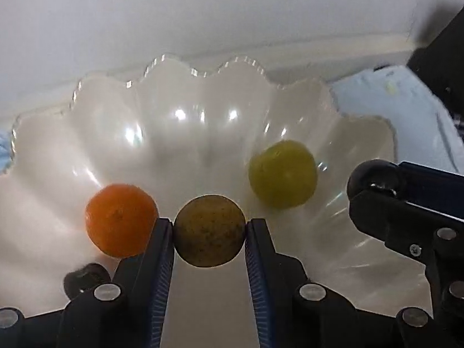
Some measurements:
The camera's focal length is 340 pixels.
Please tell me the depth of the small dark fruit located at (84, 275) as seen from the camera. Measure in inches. around 6.9 inches
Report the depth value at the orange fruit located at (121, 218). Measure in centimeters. around 19.4 centimeters
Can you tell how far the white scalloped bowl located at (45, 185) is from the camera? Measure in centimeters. around 21.2 centimeters
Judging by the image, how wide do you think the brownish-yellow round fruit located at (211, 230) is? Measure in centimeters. around 2.5 centimeters
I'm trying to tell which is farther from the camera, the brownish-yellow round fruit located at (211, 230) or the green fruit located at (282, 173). the green fruit
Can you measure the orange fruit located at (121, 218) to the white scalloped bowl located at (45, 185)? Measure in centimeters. around 6.4 centimeters
